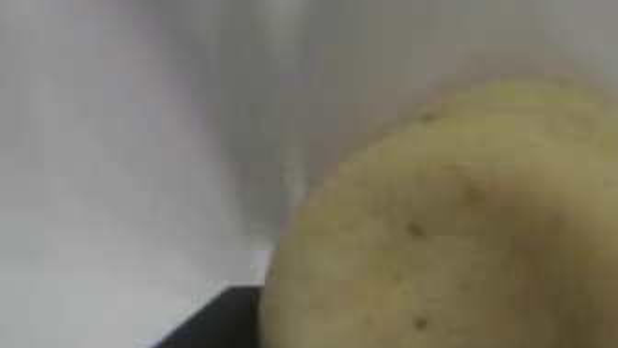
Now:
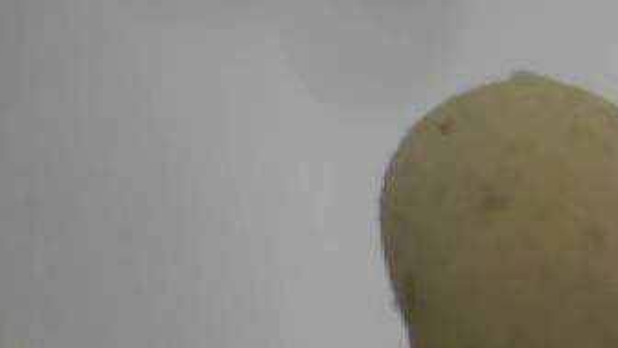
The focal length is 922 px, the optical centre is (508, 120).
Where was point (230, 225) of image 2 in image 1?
[15, 301]
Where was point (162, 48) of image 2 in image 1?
out of view
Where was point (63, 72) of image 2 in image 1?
out of view
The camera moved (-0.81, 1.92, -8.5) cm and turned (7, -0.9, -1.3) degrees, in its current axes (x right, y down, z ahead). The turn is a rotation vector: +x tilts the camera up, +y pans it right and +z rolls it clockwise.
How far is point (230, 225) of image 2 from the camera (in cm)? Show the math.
Same point in image 1: (15, 301)
Lens distortion: too large to triangulate
Depth by eye: about 23.1 cm
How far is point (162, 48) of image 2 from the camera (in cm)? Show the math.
Same point in image 1: out of view, so can't triangulate
Depth by eye: about 21.8 cm
